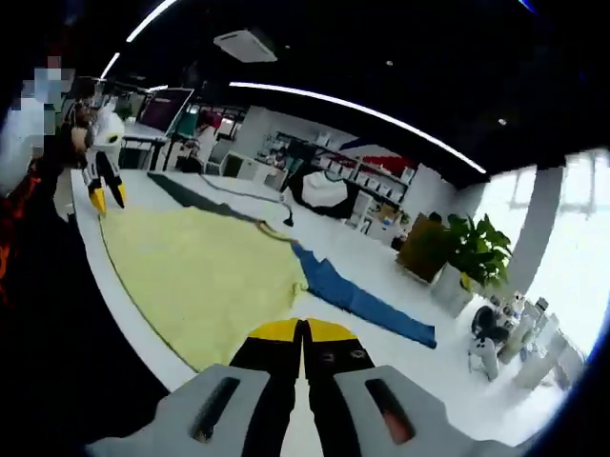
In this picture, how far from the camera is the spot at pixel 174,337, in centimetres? 15.1 centimetres.
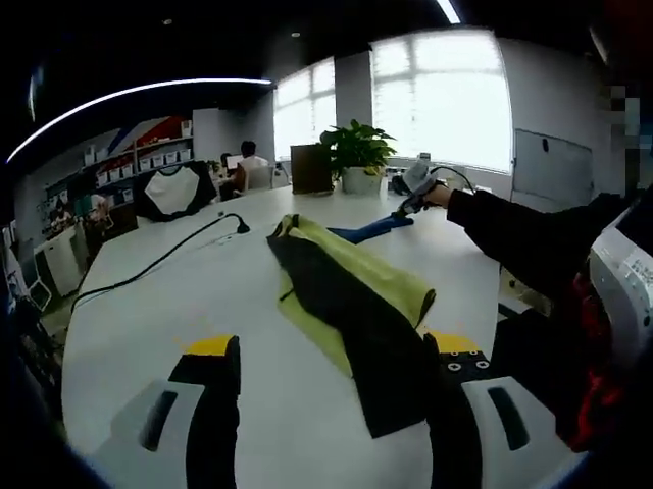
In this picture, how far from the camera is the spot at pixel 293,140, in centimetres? 363.2 centimetres.
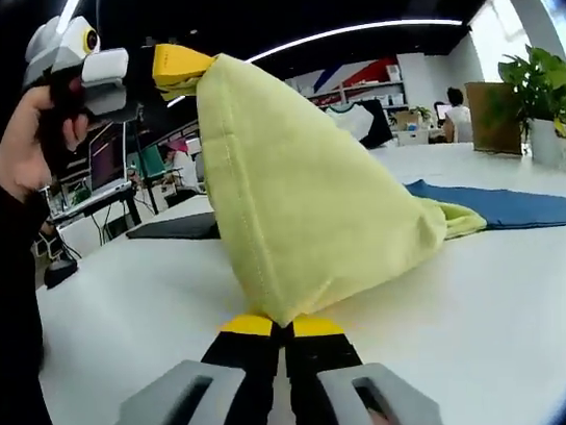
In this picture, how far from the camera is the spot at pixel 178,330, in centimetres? 13.7 centimetres.
